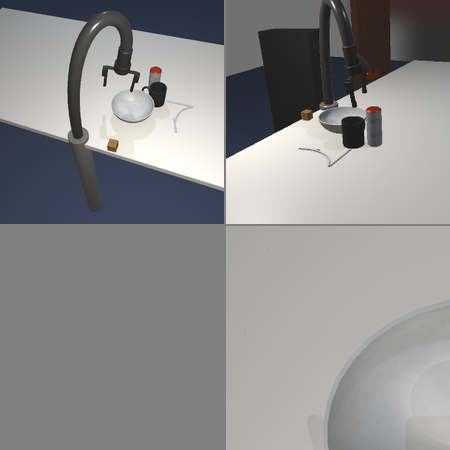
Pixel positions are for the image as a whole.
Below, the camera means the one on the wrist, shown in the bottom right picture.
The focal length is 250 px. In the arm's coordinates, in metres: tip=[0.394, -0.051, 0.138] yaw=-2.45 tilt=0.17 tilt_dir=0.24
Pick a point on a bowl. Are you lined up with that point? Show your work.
Bowl: at (439, 379)
Going straight down, the gripper lands at: (366, 356)
Gap right in the image ≈ 0.054 m
Gap up in the image ≈ -0.029 m
Image right, in the arm's axes = (cos(yaw), sin(yaw)) = (cos(-2.45), sin(-2.45)) = (-0.770, -0.638)
Image up, in the arm's axes = (-sin(yaw), cos(yaw)) = (0.638, -0.770)
Move = gap right · image right + gap up · image up = 0.054 · (-0.770, -0.638) + (-0.029) · (0.638, -0.770) = (-0.060, -0.012) m
New position = tip + move = (0.394, -0.051) + (-0.060, -0.012) = (0.334, -0.063) m
Length of the move = √((-0.060)² + (-0.012)²) = 0.061 m
Lined up (within 0.02 m)? 0.061 ≥ 0.02, so no
